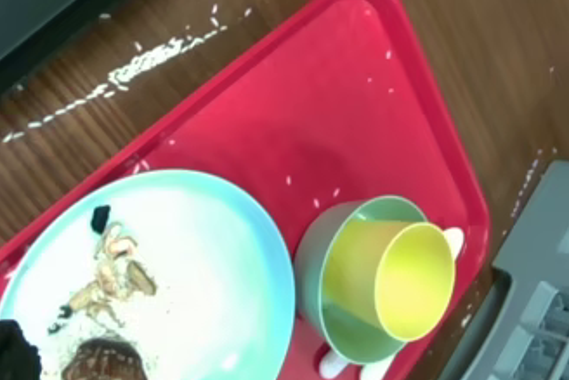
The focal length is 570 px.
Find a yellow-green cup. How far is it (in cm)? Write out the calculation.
Position in the image: (377, 294)
Opposite edges: (366, 322), (416, 223)
Size in pixels = sqrt((416 - 366)^2 + (322 - 223)^2) = 111 px
Actual size ≈ 6.9 cm
Distance from the camera = focal length * actual size / size in pixels = 570 * 6.9 / 111 = 35.4 cm
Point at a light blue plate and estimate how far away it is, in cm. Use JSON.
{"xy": [198, 224], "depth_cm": 34.3}
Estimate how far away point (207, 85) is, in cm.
34.6
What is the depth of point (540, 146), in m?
0.613
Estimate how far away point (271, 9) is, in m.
0.382
